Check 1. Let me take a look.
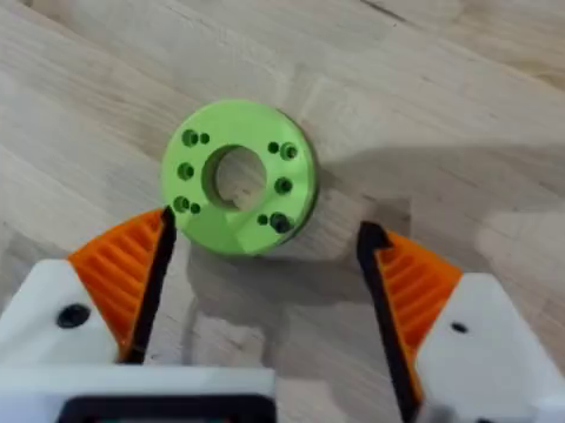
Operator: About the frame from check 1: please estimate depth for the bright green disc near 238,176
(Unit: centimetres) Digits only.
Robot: 25.6
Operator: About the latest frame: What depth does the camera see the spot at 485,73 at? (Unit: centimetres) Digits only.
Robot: 23.0
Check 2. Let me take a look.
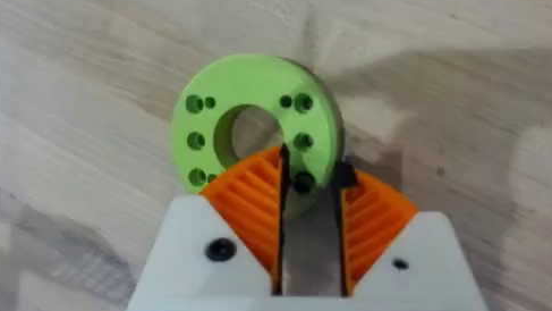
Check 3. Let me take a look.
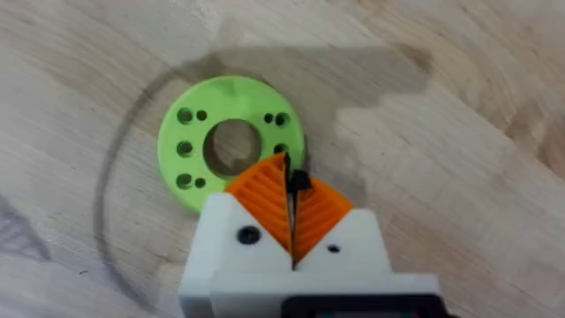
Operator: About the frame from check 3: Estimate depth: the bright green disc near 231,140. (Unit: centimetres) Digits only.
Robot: 21.8
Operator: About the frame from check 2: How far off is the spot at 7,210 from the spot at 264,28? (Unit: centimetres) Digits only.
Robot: 20.7
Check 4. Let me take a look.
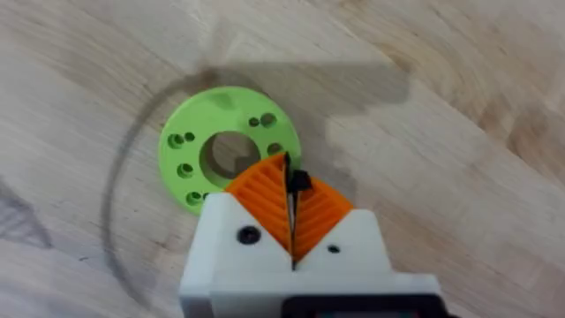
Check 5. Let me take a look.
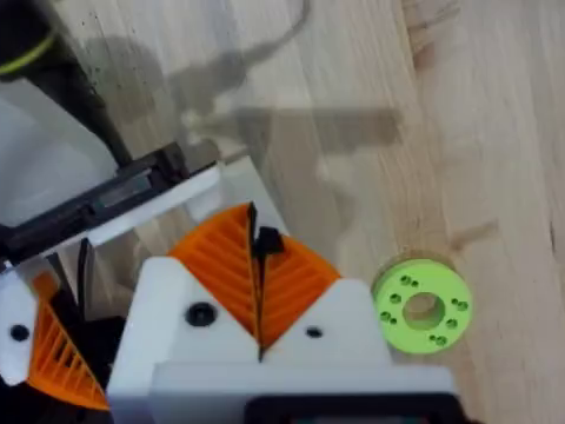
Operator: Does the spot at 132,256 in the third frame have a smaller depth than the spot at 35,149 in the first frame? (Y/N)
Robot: Y.
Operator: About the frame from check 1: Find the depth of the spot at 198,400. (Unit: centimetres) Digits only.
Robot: 10.7
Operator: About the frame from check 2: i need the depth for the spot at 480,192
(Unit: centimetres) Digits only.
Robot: 20.0
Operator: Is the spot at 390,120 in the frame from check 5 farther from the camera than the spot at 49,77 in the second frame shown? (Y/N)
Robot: Y.
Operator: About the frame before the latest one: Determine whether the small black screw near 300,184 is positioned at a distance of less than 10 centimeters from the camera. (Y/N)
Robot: N.
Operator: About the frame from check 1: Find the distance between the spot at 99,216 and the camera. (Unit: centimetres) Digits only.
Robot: 27.4
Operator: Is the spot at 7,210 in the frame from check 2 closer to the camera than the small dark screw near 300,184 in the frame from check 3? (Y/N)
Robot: N.
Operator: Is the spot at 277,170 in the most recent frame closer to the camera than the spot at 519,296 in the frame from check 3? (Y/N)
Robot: N.
